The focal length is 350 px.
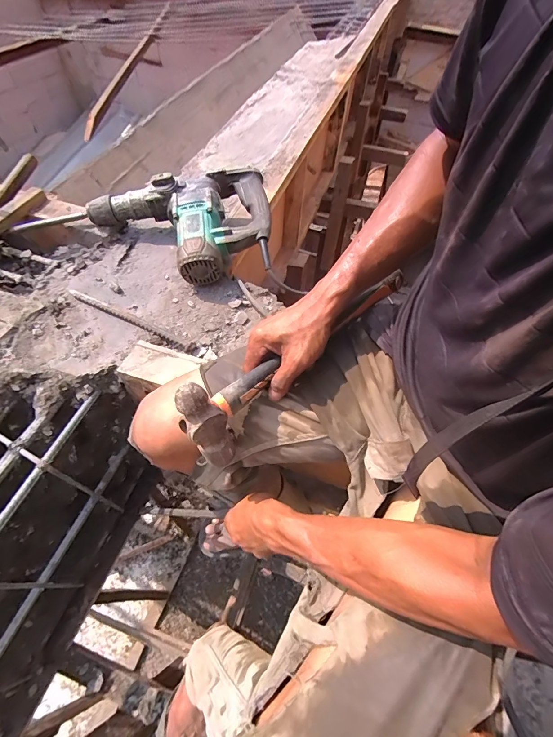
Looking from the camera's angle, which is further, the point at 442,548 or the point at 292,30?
the point at 292,30

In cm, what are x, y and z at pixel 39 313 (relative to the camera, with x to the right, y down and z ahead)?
(-41.5, -9.7, 61.4)

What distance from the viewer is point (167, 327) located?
62.5 centimetres

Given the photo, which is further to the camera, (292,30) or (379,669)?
(292,30)

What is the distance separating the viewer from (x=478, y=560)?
0.901 ft

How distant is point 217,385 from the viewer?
0.45 meters

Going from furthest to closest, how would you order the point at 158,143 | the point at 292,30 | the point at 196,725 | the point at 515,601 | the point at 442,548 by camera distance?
1. the point at 292,30
2. the point at 158,143
3. the point at 196,725
4. the point at 442,548
5. the point at 515,601

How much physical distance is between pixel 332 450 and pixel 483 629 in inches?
8.78

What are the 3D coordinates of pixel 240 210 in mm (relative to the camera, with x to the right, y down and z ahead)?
(-82, -365, 808)

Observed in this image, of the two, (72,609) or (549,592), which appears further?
(72,609)

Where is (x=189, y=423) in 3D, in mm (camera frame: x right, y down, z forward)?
(-91, 58, 367)

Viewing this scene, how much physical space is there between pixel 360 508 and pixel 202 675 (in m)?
0.39

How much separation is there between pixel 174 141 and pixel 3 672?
145.1cm

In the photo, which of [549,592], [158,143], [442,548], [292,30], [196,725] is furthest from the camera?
[292,30]

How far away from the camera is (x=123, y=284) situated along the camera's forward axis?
2.211 feet

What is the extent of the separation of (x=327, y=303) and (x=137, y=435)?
0.29m

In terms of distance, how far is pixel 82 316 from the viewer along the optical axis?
624 millimetres

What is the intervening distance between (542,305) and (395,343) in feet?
0.67

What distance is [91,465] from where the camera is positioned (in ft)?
2.24

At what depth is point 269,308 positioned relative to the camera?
667 millimetres

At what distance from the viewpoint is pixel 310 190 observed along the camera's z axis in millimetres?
1446

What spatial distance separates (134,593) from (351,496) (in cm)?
242.3

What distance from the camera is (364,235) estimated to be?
1.334 feet
